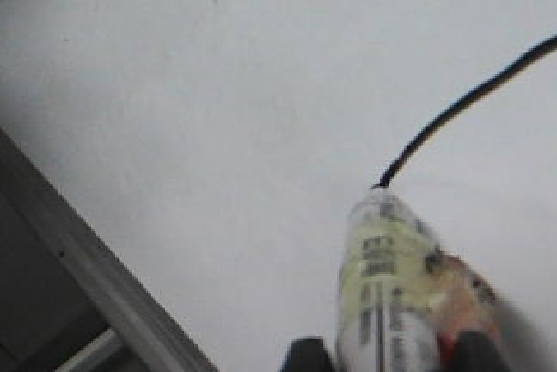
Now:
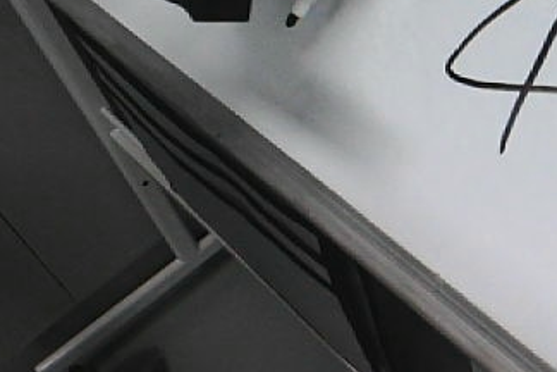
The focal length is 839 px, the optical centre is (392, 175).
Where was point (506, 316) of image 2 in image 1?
out of view
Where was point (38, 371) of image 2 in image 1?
out of view
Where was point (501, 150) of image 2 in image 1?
hidden
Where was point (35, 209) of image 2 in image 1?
out of view
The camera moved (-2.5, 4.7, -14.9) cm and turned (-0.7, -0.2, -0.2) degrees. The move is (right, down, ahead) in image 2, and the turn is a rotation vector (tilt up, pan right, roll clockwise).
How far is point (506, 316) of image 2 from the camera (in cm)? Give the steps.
Same point in image 1: out of view, so can't triangulate
Depth ≈ 34.3 cm
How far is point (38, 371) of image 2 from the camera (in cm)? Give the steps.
Same point in image 1: out of view, so can't triangulate
Depth ≈ 139.0 cm
